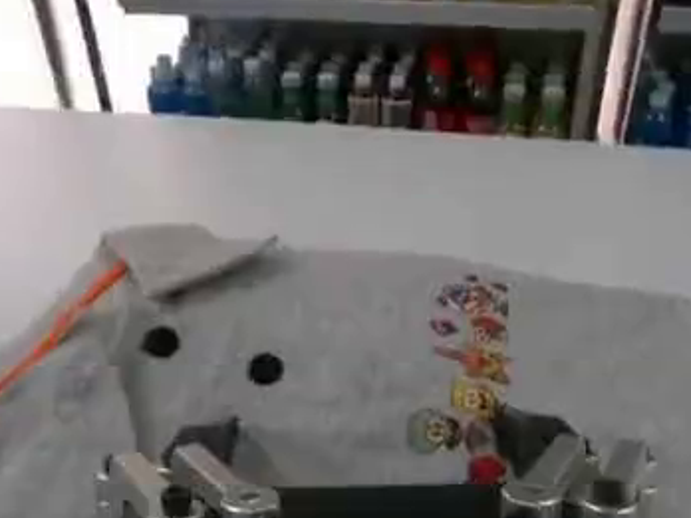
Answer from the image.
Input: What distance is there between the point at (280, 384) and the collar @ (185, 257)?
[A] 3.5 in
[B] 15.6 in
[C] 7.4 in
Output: [A]
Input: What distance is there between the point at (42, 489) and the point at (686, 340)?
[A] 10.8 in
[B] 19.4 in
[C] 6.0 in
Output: [A]
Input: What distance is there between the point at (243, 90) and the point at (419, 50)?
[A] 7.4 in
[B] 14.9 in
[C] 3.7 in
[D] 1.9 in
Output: [B]
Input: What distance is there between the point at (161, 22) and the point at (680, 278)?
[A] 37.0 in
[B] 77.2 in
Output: [B]
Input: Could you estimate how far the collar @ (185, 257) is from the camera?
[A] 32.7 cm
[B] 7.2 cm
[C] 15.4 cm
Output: [A]
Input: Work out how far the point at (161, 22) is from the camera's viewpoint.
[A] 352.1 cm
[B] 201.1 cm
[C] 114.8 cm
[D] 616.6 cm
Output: [B]
